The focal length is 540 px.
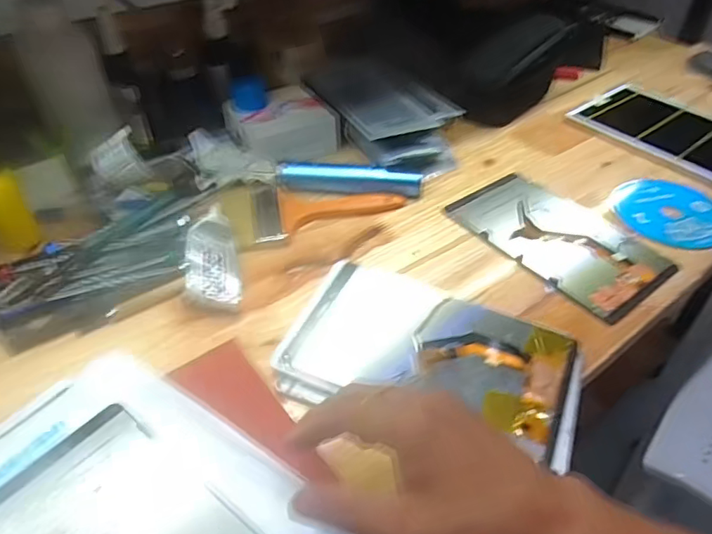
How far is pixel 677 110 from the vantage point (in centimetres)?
67.8

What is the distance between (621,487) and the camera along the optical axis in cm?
97.3

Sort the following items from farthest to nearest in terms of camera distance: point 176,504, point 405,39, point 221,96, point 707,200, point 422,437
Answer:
point 405,39 → point 221,96 → point 707,200 → point 176,504 → point 422,437

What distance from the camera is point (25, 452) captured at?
0.346 m

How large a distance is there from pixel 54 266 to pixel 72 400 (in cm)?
13.7

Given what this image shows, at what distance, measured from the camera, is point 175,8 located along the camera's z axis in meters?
0.577

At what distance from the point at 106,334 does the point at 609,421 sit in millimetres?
973

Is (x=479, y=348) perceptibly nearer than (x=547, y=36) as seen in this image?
Yes

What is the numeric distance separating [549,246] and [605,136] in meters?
0.233

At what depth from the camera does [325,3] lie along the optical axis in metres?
0.699

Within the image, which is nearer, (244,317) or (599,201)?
(244,317)

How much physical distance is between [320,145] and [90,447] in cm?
39.5

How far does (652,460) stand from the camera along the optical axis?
0.653 meters

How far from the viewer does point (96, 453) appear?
34.1 centimetres

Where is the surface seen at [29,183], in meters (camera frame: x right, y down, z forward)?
(-0.302, -0.077, 0.509)

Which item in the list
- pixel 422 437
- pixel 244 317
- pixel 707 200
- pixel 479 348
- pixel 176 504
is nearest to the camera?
pixel 422 437

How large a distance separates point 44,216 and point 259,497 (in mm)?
364

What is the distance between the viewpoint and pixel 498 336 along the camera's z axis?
1.336 feet

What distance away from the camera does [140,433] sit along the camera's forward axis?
1.162 feet

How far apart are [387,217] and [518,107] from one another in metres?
0.264

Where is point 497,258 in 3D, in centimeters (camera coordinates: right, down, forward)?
(13.3, -0.8, 49.7)

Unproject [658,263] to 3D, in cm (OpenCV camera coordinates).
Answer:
(28.0, -0.4, 48.5)
